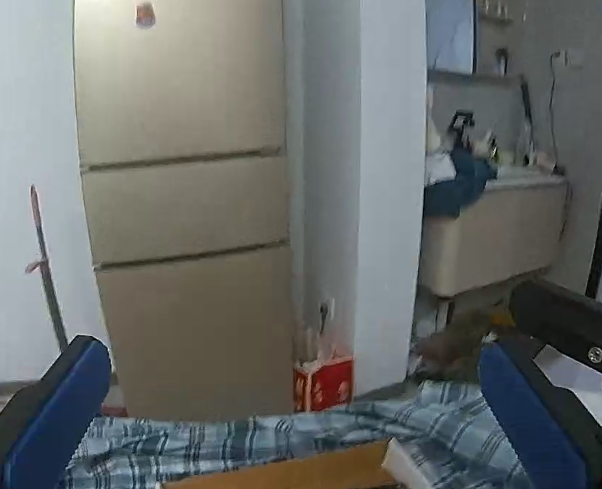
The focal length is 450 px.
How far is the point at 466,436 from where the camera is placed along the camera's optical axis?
1.378 ft

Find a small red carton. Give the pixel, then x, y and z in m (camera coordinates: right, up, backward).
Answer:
(323,385), at (0.076, -0.476, -1.446)

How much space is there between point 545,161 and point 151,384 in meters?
1.786

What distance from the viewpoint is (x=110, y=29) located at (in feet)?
2.866

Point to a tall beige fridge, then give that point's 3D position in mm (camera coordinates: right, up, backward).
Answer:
(184, 128), at (-278, 273, -1009)

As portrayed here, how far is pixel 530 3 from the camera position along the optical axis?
1.792 m

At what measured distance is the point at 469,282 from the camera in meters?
1.594

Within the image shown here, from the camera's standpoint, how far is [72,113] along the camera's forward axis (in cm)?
133.0

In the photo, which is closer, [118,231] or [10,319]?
[118,231]

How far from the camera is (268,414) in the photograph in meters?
1.360

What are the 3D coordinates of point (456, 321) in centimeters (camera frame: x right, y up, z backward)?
(79.4, -40.3, -217.4)

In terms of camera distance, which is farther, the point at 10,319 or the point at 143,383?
the point at 10,319

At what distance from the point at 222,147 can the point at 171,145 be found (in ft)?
0.412

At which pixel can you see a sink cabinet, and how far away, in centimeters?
[495, 237], 155.9 centimeters

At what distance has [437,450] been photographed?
43.0cm

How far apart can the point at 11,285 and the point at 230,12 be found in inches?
49.42

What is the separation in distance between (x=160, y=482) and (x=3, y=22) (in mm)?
1527

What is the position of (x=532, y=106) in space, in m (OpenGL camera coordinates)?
(1.170, 0.671, -1.942)

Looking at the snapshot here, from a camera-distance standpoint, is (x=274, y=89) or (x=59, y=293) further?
(x=59, y=293)

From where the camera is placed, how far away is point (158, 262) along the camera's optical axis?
1.087m
